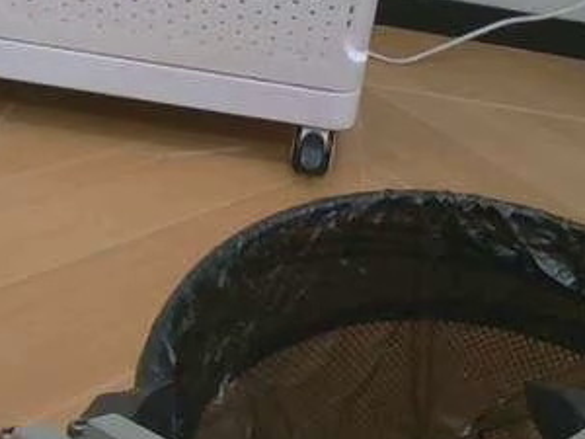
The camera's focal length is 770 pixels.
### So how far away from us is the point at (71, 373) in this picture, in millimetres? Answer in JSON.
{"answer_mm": 547}

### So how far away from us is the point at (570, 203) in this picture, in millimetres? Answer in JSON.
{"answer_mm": 843}

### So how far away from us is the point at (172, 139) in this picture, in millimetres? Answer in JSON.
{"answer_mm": 829}

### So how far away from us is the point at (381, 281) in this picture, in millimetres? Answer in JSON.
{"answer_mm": 331}

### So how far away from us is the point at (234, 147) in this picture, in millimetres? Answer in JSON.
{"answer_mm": 834}

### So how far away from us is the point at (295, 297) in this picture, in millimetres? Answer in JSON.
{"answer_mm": 315}

